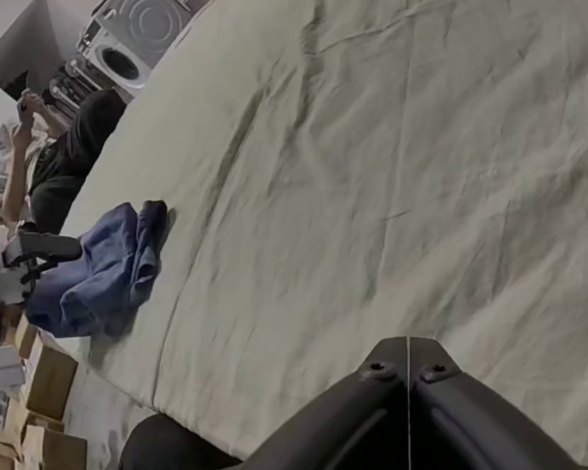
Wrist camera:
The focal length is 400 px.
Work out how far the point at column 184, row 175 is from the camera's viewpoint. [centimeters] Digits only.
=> 50.7
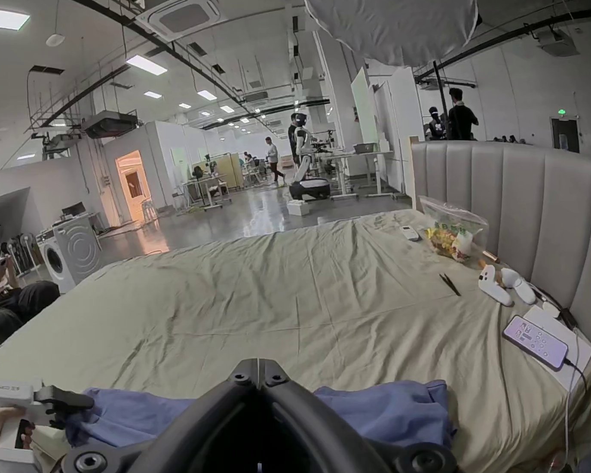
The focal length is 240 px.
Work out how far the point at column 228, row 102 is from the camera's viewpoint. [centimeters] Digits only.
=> 682.6
